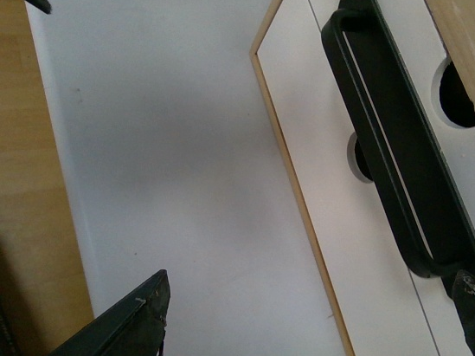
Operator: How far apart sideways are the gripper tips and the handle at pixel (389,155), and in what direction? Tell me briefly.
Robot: 5.2 cm to the right, roughly.
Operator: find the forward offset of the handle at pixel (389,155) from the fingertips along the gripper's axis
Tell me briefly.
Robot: Around 9.6 cm forward.
